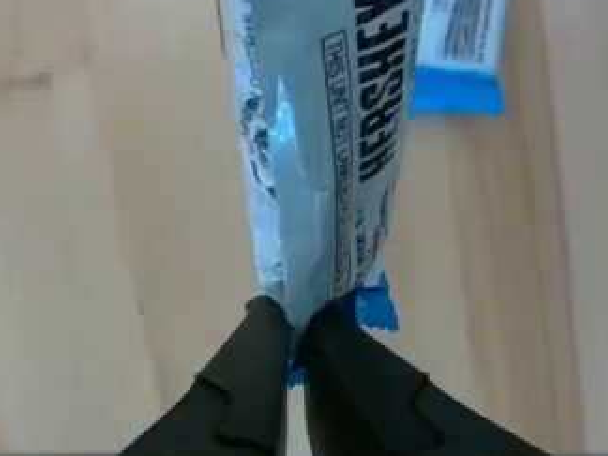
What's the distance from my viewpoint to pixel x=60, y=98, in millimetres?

Approx. 144 millimetres

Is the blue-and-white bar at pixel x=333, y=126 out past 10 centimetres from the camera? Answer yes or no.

No

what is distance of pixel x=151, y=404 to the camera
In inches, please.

Approx. 6.4 inches

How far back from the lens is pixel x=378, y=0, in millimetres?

Approx. 78 millimetres

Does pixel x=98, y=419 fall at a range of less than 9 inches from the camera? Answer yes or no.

Yes

